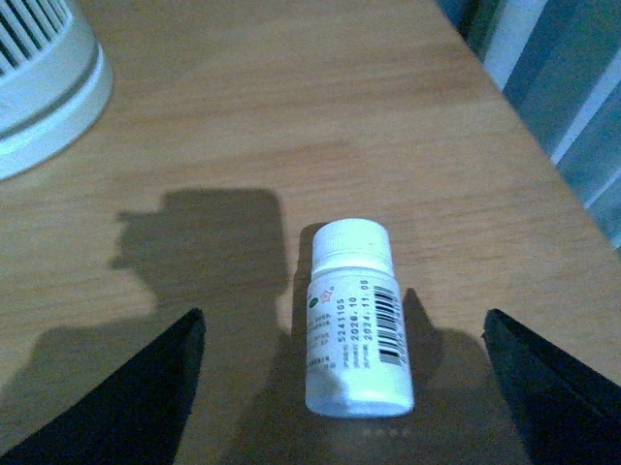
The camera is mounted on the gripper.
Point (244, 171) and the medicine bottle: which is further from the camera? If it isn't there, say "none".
point (244, 171)
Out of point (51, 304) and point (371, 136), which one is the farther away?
point (371, 136)
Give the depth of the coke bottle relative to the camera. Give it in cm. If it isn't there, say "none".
none
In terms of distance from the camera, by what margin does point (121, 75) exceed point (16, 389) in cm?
roughly 8.5 cm
